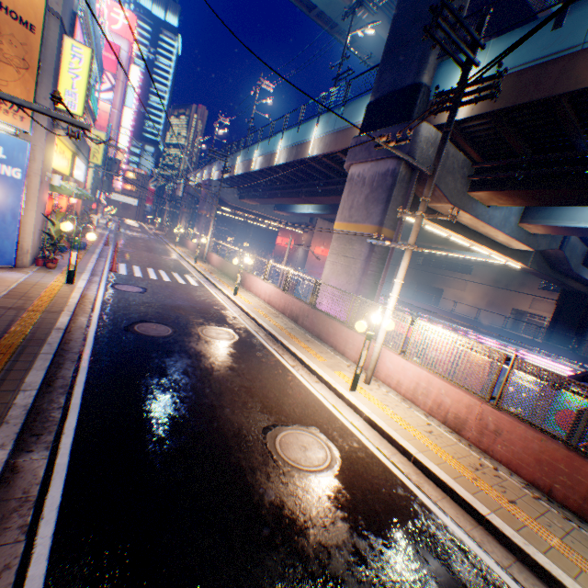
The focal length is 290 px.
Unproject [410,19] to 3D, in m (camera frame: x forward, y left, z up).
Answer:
(12.52, -4.95, 11.68)

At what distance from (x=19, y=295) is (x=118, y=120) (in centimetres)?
5562

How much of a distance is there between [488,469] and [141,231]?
5325 cm

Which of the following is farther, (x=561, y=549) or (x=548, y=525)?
(x=548, y=525)

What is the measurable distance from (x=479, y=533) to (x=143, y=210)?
87.6m

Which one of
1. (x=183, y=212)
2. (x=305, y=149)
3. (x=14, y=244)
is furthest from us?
(x=183, y=212)

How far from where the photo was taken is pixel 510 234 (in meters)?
16.4

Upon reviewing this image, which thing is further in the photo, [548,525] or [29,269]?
[29,269]

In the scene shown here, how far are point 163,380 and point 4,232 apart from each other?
8.79 m

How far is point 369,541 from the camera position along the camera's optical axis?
3926mm

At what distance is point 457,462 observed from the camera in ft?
19.4

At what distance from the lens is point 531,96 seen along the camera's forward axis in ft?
29.0

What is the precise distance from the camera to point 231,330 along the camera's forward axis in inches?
431

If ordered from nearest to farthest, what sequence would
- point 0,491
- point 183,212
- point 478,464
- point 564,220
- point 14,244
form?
point 0,491 → point 478,464 → point 14,244 → point 564,220 → point 183,212

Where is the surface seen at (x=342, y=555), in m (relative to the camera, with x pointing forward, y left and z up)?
(3.64, -0.60, -3.24)

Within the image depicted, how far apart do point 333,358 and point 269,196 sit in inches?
1009

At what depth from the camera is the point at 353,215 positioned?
1370 centimetres

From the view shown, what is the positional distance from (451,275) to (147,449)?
2267 inches

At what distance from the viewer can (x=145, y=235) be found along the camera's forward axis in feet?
136

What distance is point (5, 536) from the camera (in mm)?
2922

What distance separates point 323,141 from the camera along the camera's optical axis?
712 inches

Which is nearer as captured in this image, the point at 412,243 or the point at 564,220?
the point at 412,243

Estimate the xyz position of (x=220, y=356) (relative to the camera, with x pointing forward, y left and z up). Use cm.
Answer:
(840, 211, -180)
